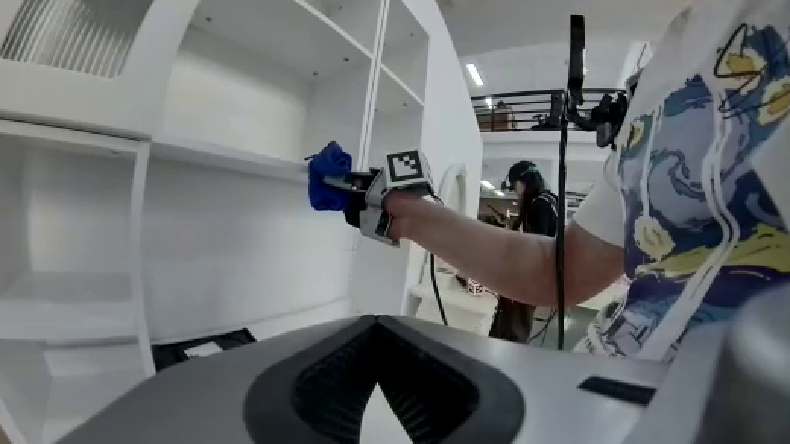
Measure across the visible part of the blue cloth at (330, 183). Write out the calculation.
Real size ≈ 12.1 cm
Endpoints: (330, 143), (330, 210)
Size in pixels = 210 - 143 = 67 px
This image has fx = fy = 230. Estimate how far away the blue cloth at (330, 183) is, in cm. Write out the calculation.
Distance from the camera = focal length * real size / size in pixels = 230 * 12.1 / 67 = 41.5 cm
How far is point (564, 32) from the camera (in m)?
3.12
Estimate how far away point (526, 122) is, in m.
4.24
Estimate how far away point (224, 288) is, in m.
0.50
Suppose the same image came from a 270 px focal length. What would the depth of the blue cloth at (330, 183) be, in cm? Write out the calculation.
Distance from the camera = focal length * real size / size in pixels = 270 * 12.1 / 67 = 48.8 cm
